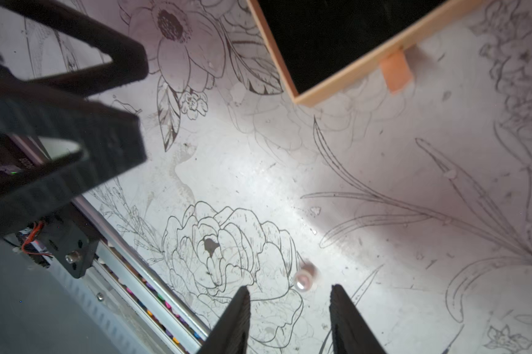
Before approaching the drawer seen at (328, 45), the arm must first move 1.7 cm to the right and 9.7 cm up.
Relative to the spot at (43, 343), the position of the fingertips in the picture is higher.
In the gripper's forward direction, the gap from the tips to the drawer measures 4.9 cm.
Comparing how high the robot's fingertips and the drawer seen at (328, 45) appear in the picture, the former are lower.
